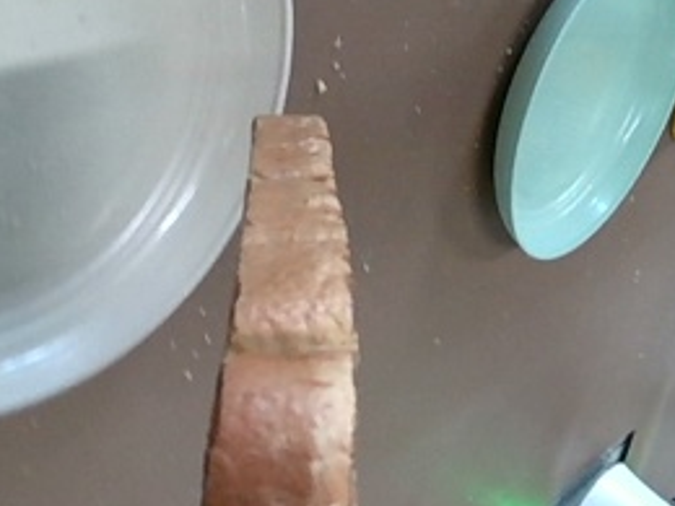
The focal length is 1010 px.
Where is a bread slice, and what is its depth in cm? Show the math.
Location: (279, 496)
Endpoints: (202, 491), (352, 504)
Apparent span = sqrt((352 - 202)^2 + (504 - 491)^2) = 151 px
Real span ≈ 1.8 cm
Distance from the camera = focal length * real span / apparent span = 1010 * 1.8 / 151 = 12.0 cm
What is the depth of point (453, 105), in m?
0.511
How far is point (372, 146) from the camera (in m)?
0.473
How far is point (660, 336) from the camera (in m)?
1.030
